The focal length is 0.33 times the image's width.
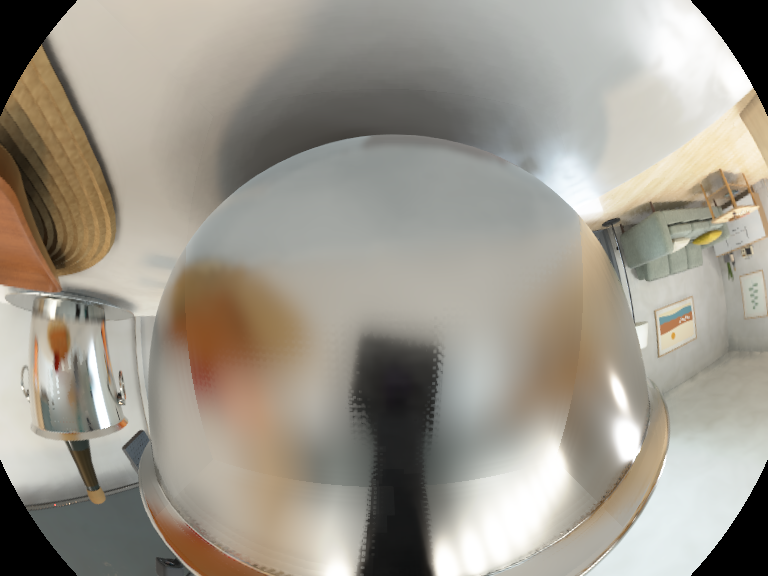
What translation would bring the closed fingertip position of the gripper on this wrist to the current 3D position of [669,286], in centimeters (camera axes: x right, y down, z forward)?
(404.4, -2.5, 179.4)

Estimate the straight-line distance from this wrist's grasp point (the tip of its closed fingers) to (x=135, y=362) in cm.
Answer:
116.6

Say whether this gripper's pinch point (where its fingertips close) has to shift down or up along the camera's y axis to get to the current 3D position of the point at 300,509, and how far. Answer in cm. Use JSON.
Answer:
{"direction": "down", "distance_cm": 1.8}

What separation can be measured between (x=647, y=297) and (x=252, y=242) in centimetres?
407.5

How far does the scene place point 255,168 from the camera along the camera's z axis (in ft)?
0.305

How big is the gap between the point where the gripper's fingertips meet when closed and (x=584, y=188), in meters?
0.163

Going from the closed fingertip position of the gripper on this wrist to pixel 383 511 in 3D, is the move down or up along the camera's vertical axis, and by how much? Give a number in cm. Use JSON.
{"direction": "down", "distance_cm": 1.7}

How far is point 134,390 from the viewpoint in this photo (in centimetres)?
59.9

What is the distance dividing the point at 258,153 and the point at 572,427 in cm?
12.0

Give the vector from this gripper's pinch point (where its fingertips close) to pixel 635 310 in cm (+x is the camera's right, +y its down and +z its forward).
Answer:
(325.4, 28.7, 198.4)

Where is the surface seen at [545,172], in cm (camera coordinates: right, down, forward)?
(9.5, -6.8, 11.7)

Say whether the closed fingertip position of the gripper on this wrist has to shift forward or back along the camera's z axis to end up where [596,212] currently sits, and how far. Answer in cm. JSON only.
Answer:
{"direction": "forward", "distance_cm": 176.1}

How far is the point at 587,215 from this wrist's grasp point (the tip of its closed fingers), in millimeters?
2913

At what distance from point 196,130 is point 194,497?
10.4cm

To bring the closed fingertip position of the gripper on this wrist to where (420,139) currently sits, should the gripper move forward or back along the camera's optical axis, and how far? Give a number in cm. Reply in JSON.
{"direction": "back", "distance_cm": 8.3}

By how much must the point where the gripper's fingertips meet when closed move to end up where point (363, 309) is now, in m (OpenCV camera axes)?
(-0.001, -0.002, -0.107)

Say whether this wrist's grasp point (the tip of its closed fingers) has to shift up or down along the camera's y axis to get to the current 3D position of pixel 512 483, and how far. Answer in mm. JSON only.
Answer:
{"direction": "down", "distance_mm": 15}

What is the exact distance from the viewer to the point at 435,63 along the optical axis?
0.181 ft

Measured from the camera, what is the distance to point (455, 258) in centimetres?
2.7

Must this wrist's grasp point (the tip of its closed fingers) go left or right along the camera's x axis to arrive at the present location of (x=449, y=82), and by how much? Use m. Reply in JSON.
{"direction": "right", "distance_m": 0.022}
